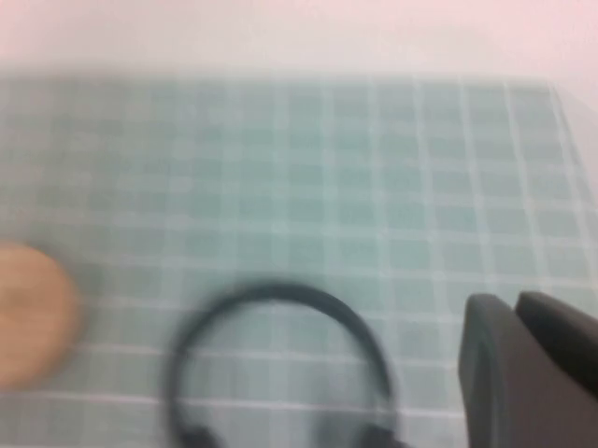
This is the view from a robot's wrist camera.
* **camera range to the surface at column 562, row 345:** 9.3 centimetres
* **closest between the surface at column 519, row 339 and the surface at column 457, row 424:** the surface at column 519, row 339
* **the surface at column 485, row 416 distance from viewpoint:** 7.7 centimetres
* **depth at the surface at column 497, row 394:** 8.0 centimetres
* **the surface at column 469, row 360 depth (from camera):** 10.6 centimetres
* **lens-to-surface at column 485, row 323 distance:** 10.0 centimetres
